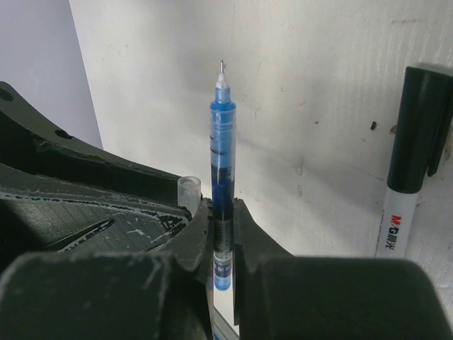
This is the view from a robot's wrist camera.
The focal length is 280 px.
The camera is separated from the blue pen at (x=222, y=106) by 93 mm.
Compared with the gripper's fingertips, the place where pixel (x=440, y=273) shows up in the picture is lower.
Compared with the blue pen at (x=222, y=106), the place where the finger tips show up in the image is lower.
